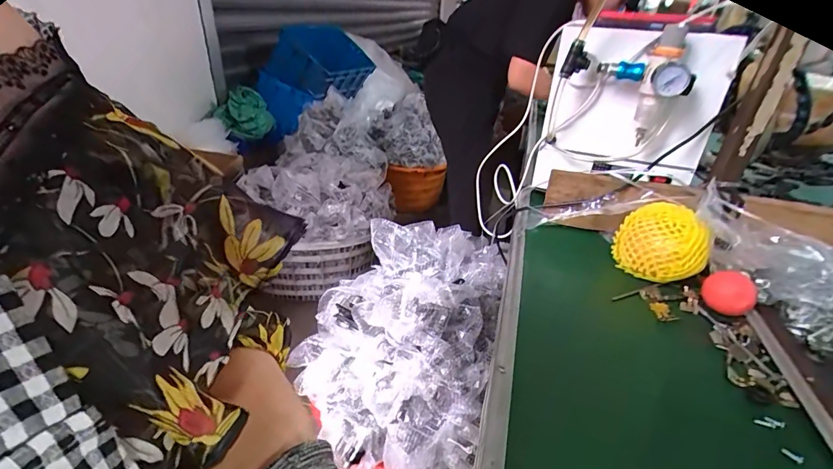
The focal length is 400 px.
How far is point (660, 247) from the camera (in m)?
0.468
